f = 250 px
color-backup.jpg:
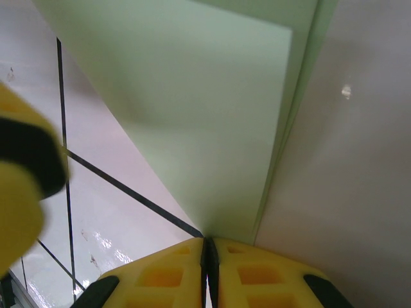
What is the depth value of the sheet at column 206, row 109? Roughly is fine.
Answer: Depth: 8 cm.
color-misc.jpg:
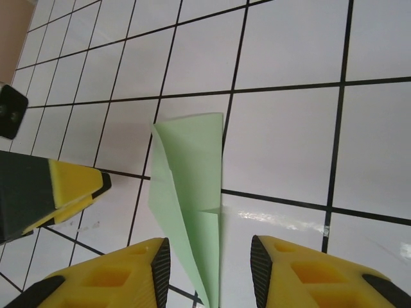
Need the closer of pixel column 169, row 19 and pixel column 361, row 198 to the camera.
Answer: Should be pixel column 361, row 198.
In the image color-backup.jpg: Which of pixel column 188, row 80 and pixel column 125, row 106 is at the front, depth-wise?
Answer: The nearer one is pixel column 188, row 80.
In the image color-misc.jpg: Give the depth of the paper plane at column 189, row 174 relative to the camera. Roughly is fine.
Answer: 26 cm or so.
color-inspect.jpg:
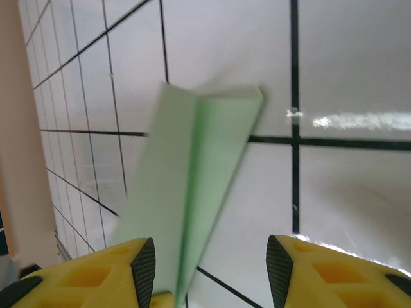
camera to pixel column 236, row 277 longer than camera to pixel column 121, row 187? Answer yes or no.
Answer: No.
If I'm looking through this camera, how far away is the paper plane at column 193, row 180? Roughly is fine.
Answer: It's roughly 18 cm from the lens.
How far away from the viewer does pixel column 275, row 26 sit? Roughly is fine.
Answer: Looks like 11 cm.
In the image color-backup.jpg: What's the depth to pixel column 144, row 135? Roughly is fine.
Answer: I'd estimate 10 cm.
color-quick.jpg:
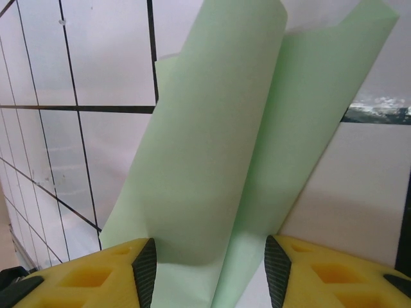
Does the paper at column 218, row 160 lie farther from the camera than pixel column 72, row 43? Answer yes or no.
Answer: No.
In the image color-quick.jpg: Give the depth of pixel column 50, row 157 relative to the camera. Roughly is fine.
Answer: 26 cm from the camera.
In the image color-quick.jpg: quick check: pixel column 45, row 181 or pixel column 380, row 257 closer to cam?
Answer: It's pixel column 380, row 257.
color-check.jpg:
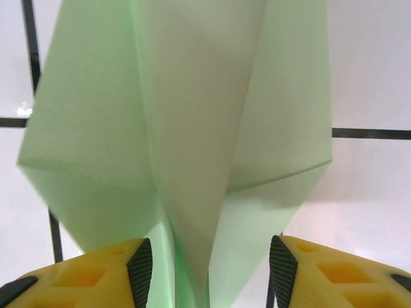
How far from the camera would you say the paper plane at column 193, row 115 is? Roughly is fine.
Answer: It's roughly 10 cm from the lens.
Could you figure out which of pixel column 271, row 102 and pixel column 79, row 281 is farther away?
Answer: Pixel column 271, row 102, it's more distant.
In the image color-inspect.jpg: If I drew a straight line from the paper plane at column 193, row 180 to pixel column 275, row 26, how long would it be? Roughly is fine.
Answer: Around 11 cm, point to point.
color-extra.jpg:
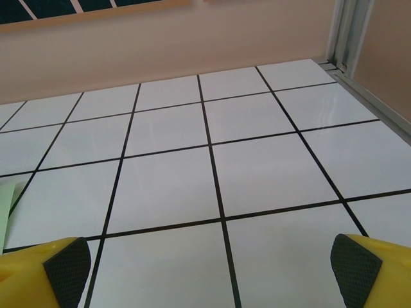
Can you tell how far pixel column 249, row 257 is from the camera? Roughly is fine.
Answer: Looks like 18 cm.
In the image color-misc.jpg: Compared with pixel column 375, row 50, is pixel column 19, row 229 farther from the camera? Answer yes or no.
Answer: No.
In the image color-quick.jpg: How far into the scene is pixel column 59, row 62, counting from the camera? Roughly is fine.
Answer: 19 cm, roughly.
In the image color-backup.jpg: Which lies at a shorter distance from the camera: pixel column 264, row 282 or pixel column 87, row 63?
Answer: Pixel column 264, row 282 is nearer the lens.
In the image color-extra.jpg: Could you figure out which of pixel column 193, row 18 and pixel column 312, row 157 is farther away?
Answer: Pixel column 193, row 18 sits farther back.
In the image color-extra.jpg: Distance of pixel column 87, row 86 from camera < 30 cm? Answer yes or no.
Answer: No.
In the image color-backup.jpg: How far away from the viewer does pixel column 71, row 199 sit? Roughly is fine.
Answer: 15 cm.
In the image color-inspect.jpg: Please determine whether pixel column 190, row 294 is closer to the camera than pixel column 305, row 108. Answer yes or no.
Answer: No.
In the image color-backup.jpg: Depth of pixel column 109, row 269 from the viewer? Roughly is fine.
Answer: It's about 15 cm away.
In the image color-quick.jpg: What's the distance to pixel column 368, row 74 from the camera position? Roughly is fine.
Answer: That's 6 cm.
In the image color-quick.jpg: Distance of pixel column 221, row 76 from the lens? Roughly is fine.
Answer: Estimated at 8 cm.
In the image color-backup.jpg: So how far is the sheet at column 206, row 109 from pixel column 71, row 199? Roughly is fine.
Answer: 12 cm
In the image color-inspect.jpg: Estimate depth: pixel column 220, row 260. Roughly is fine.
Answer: I'd say 17 cm.
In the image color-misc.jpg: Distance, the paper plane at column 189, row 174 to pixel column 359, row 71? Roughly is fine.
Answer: It comes to 17 cm.
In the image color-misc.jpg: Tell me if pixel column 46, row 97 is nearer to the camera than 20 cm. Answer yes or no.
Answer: No.
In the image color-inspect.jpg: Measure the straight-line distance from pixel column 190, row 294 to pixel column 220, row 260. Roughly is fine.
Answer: Looks like 6 cm.
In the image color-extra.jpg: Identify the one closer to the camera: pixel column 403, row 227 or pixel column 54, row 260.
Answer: Pixel column 54, row 260 is closest.
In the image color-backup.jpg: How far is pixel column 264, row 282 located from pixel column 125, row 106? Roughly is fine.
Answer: approx 8 cm
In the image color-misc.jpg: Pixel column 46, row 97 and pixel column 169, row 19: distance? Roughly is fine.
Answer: ~30 cm
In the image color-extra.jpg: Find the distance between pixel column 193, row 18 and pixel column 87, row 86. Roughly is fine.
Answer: It comes to 22 cm.
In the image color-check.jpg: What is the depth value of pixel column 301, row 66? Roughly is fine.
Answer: About 10 cm.
